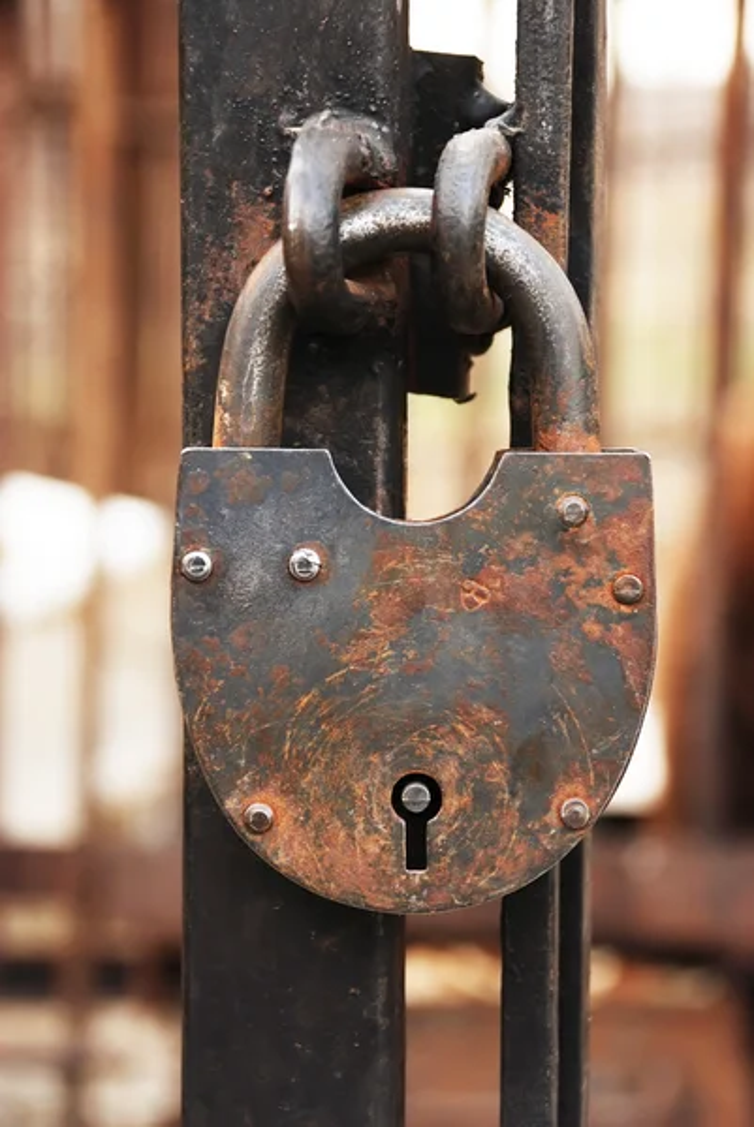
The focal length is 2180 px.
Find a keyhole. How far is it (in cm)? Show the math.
Pixel: (416, 816)
Opposite edges: (416, 872), (418, 774)
Apparent size = √((418 - 416)² + (872 - 774)²) = 98 px
True size ≈ 1.8 cm
Distance = focal length × true size / apparent size = 2180 × 1.8 / 98 = 40.0 cm
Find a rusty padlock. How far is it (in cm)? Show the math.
Pixel: (416, 624)
Opposite edges: (410, 911), (422, 190)
Apparent size = √((422 - 410)² + (911 - 190)²) = 721 px
True size ≈ 13.3 cm
Distance = focal length × true size / apparent size = 2180 × 13.3 / 721 = 40.2 cm
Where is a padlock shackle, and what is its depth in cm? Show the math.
Pixel: (390, 237)
Opposite edges: (228, 327), (585, 320)
Apparent size = √((585 - 228)² + (327 - 320)²) = 357 px
True size ≈ 6.7 cm
Distance = focal length × true size / apparent size = 2180 × 6.7 / 357 = 40.9 cm
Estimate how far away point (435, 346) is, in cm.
45.7
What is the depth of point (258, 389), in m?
0.41
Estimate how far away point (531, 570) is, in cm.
40.0
